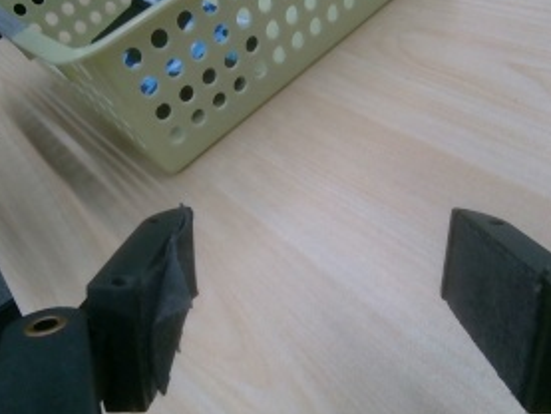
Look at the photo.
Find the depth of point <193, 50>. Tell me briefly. Roughly 21 centimeters.
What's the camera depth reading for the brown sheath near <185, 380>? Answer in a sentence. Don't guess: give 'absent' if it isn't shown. absent
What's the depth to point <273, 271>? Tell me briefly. Close to 19 centimeters.
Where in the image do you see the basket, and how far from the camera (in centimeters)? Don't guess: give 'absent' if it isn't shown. <187, 78>, 21 centimeters
